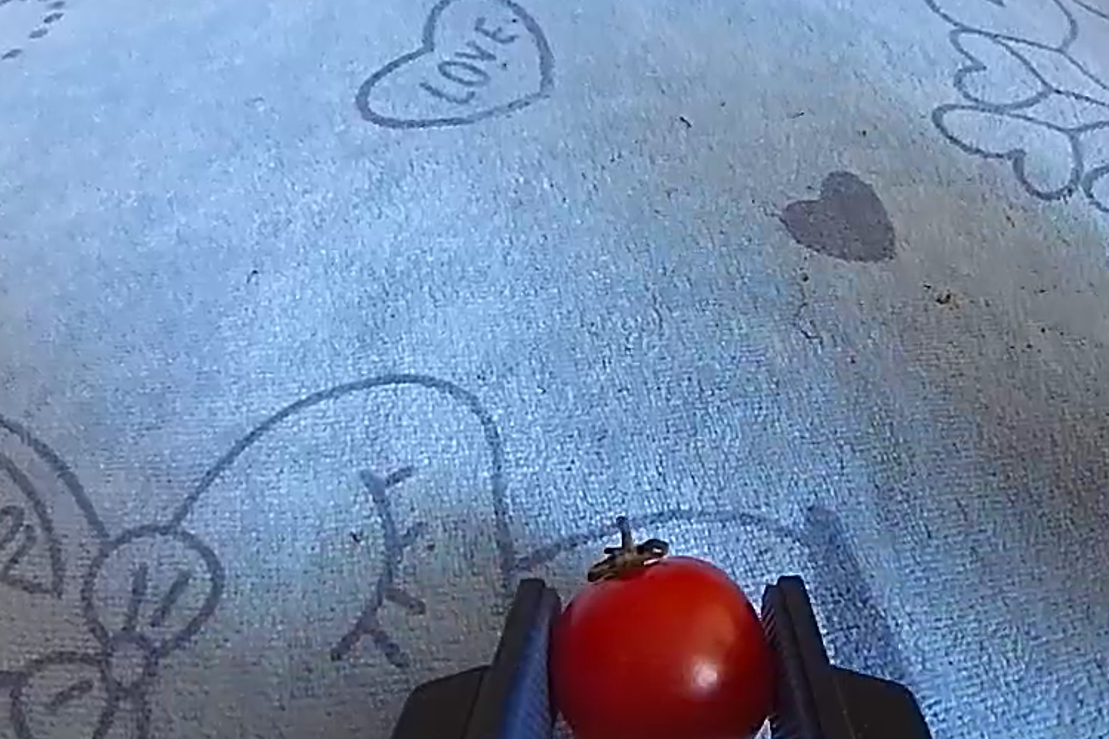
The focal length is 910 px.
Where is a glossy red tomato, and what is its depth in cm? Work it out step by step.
Pixel: (665, 687)
Endpoints: (569, 605), (757, 729)
Size in pixels = √((757 − 569)² + (729 − 605)²) = 225 px
True size ≈ 2.8 cm
Depth = focal length × true size ÷ size in pixels = 910 × 2.8 ÷ 225 = 11.3 cm
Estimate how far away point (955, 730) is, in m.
0.133
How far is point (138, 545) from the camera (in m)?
0.142
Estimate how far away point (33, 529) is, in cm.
14.0
